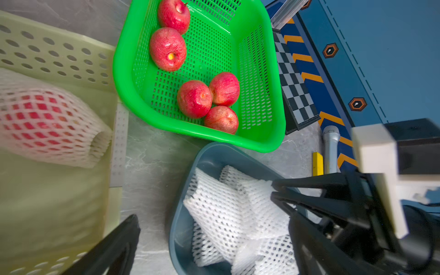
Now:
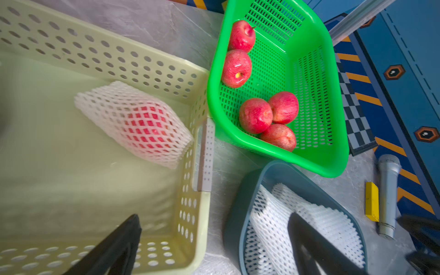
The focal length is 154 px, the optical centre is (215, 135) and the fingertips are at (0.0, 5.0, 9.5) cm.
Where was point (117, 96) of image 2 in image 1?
out of view
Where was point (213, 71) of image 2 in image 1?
[120, 48]
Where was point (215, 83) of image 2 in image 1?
[123, 62]
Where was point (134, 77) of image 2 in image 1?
[23, 61]
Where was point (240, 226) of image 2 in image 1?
[173, 216]
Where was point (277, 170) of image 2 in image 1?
[221, 153]
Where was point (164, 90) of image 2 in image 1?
[75, 77]
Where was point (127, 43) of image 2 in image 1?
out of view
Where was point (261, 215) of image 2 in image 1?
[192, 201]
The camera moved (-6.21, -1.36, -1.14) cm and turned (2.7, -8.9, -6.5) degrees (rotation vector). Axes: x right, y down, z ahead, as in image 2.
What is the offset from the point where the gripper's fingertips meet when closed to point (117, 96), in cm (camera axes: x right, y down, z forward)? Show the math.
Same point in image 1: out of view, so can't triangulate
Estimated depth ≈ 18.6 cm
Right of the camera ≈ -11.8 cm
Down from the camera ≈ -4.4 cm
From the fingertips = (right, down, depth) - fingertips = (-11.8, -4.4, 18.6) - (0.0, 5.0, 9.5) = (-11.8, -9.4, 9.1) cm
Would closing now pinch that exact spot? no
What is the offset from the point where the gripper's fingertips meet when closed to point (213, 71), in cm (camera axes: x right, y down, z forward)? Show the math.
Same point in image 1: (120, 48)
Lens distortion: small
Corrected for the turn = (120, 48) rotated by (-2.7, 8.9, 6.5) degrees = (161, 55)
Disparity in x = 161 - 213 = -52 px
Pixels from centre = 161 - 215 = -54 px
Depth = (focal length * move right - pixels from centre * move ahead) / disparity = (154 * (-6.21) - (-54) * (-1.14)) / (-52) = (-956.34 - 61.56) / (-52) = -1017.9 / (-52) = 19.6 cm
Right of the camera ≈ -0.2 cm
Down from the camera ≈ -7.6 cm
From the fingertips = (right, down, depth) - fingertips = (-0.2, -7.6, 19.6) - (0.0, 5.0, 9.5) = (-0.2, -12.6, 10.1) cm
Would closing now pinch that exact spot? no
